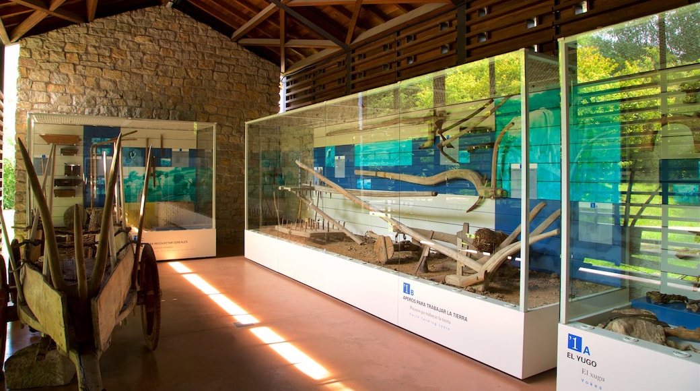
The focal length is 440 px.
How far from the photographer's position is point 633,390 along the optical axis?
2.37 meters

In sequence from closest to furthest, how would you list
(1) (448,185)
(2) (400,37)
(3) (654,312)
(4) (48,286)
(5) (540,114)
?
(4) (48,286) < (3) (654,312) < (5) (540,114) < (1) (448,185) < (2) (400,37)

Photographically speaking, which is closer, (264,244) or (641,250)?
(641,250)

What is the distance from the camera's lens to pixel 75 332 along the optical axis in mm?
2092

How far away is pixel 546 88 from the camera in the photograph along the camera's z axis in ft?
10.8

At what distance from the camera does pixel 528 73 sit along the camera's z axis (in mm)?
3096

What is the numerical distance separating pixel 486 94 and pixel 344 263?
96.2 inches

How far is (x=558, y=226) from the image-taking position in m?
3.27

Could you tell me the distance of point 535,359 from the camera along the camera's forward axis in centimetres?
315

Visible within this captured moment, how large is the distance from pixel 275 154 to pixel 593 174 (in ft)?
16.3

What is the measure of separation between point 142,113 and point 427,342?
7.69 meters

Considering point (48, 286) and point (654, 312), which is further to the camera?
point (654, 312)

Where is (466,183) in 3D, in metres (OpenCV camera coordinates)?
(1.02, -0.11, 3.91)

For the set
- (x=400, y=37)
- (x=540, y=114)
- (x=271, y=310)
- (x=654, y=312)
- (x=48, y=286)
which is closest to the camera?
(x=48, y=286)

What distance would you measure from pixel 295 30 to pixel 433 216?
21.7 feet

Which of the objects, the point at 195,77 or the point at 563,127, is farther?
the point at 195,77

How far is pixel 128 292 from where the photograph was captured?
3094mm

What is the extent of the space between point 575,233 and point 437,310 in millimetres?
1454

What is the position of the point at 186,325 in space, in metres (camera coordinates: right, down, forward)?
(-1.61, 1.28, 4.36)

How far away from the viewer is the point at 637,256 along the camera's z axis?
8.96 feet

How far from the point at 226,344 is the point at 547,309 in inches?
104

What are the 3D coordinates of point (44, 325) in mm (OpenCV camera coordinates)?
(-1547, 660, 2252)

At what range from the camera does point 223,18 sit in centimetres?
956
